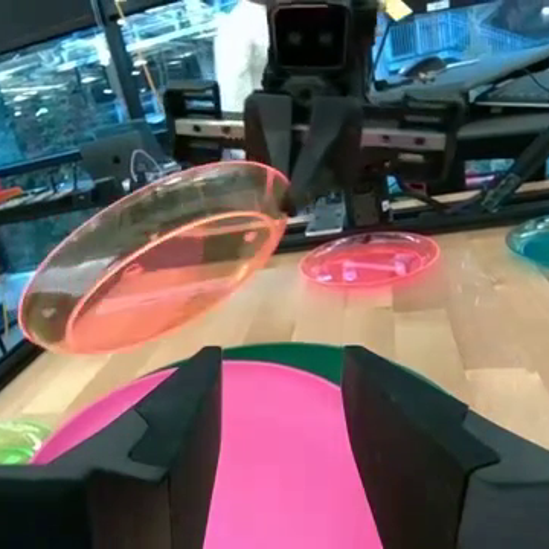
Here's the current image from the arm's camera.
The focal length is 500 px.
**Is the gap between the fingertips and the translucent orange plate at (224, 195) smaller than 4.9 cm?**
nope

